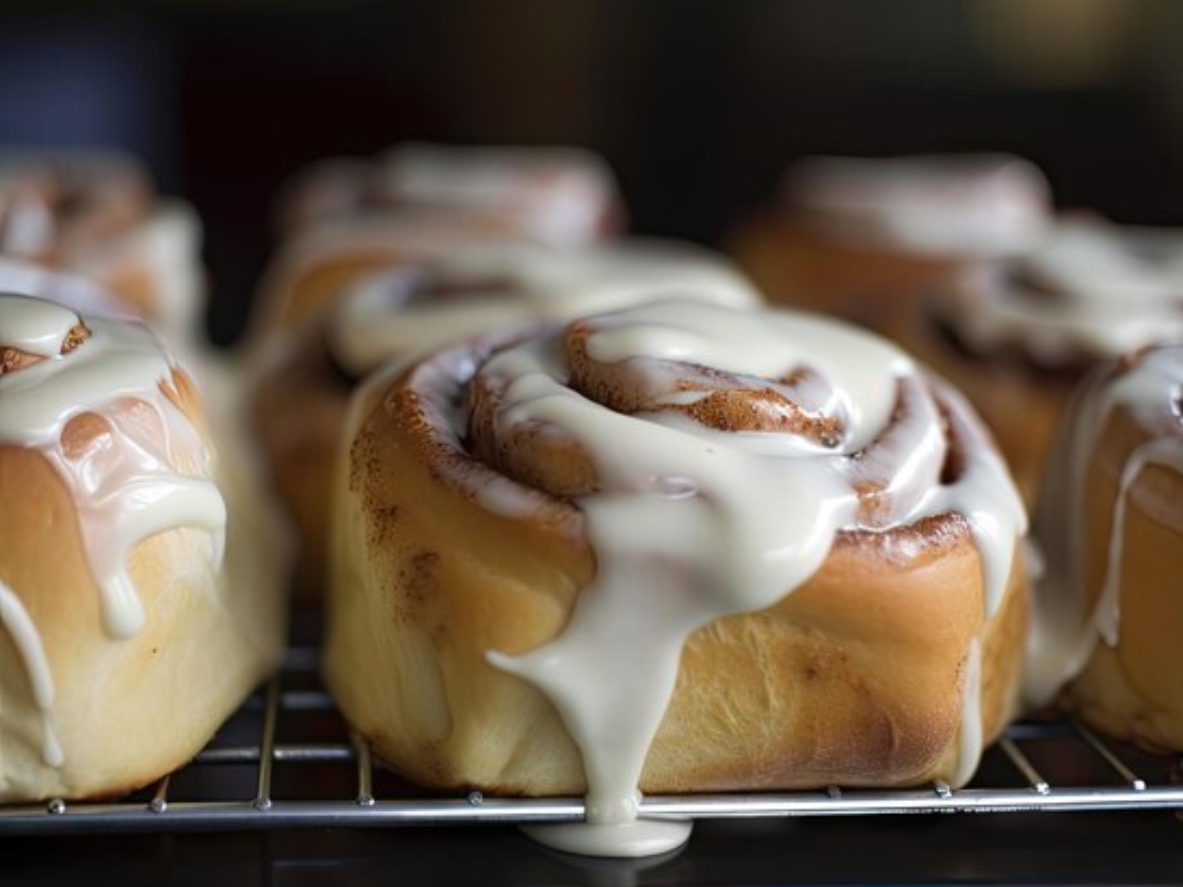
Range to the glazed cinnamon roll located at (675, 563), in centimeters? Maybe 31.0 centimeters.
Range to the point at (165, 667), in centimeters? Maybe 32.3 centimeters.
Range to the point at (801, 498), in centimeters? Maybe 31.3 centimeters.
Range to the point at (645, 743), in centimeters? Maybe 31.7 centimeters.
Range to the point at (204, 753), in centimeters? Maybe 33.1 centimeters.
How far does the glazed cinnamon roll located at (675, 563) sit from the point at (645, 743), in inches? Around 1.0 inches.
